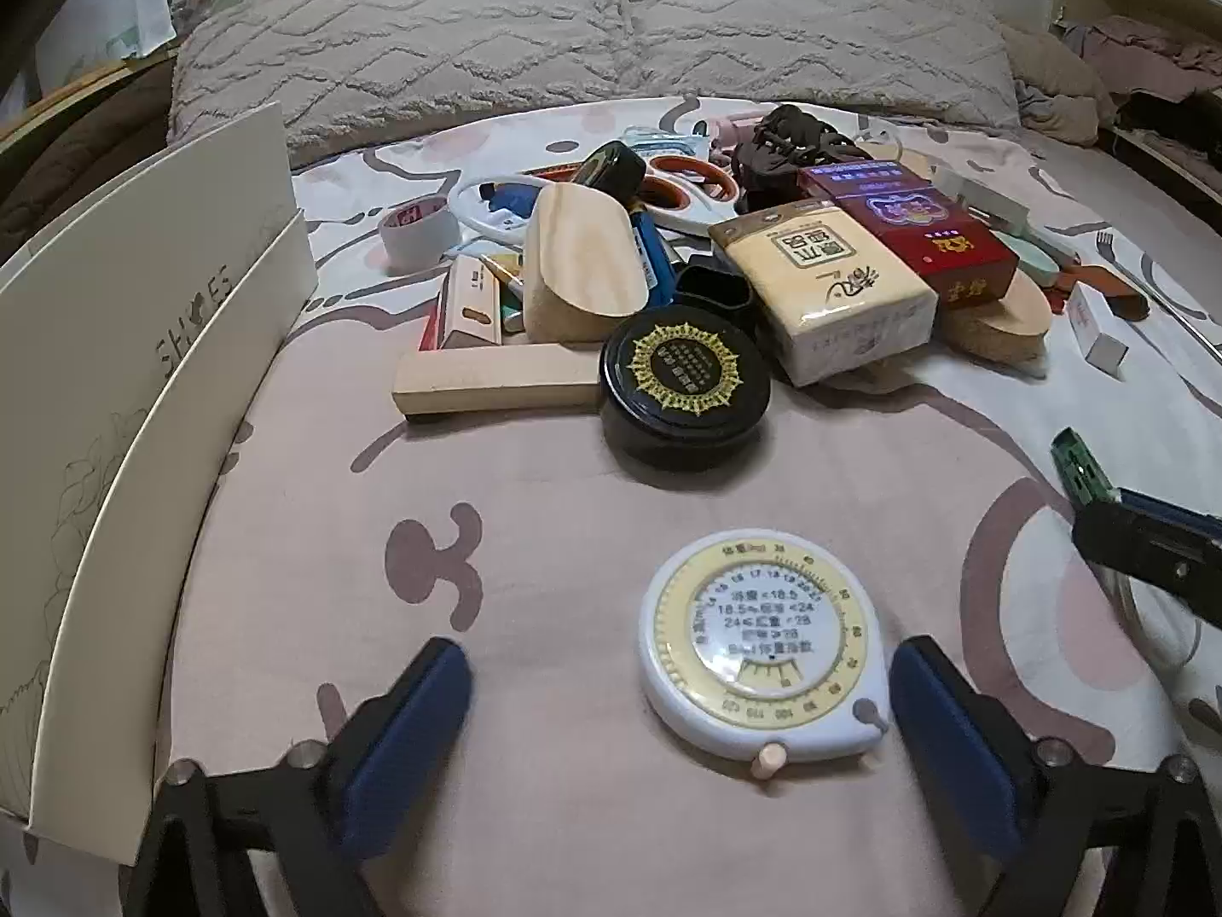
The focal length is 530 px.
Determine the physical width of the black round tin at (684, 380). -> Around 0.048 metres.
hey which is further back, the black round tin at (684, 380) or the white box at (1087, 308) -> The white box.
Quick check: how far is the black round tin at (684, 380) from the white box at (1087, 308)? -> Around 0.232 metres.
